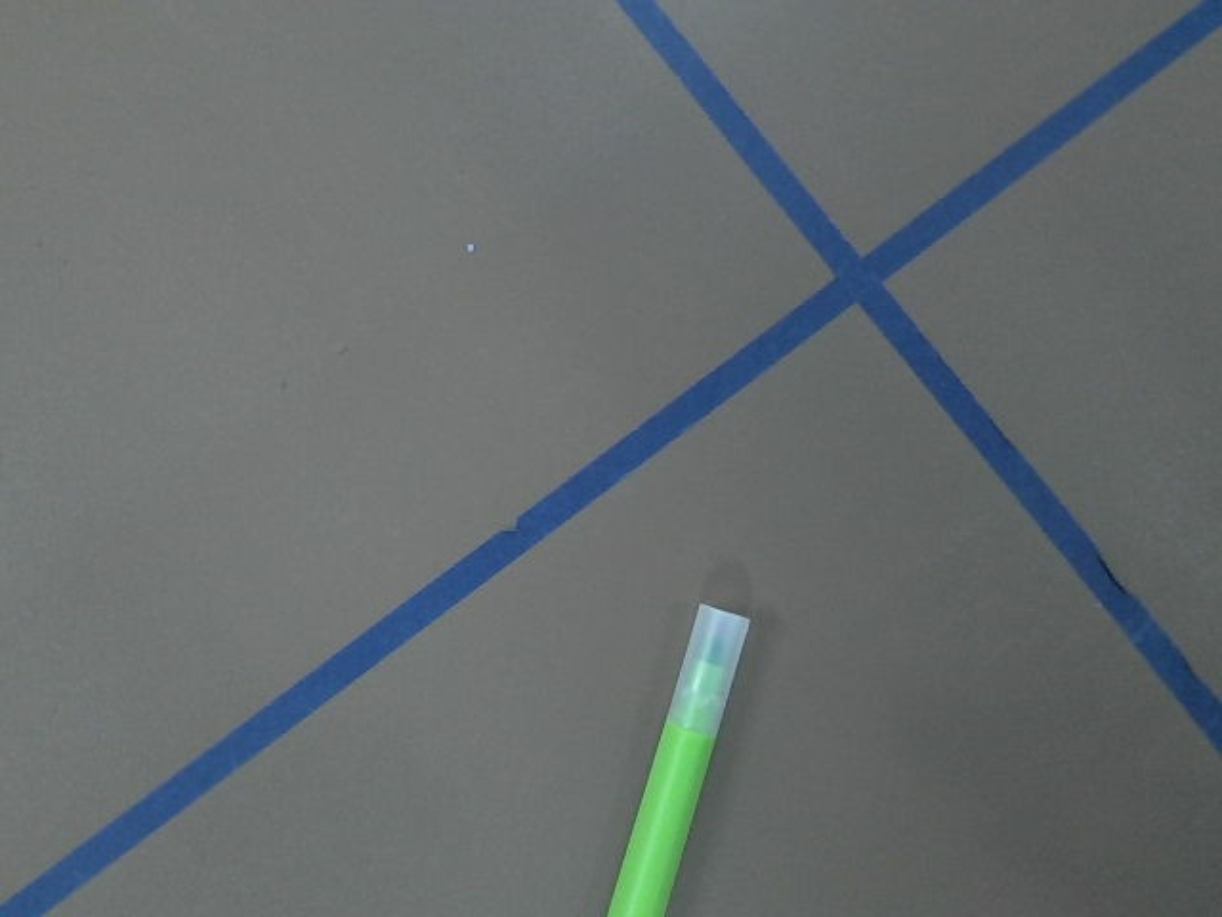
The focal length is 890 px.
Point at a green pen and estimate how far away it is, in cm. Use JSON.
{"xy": [690, 734], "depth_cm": 25.5}
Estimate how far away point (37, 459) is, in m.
0.276
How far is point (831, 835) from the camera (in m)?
0.264
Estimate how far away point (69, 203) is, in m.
0.283
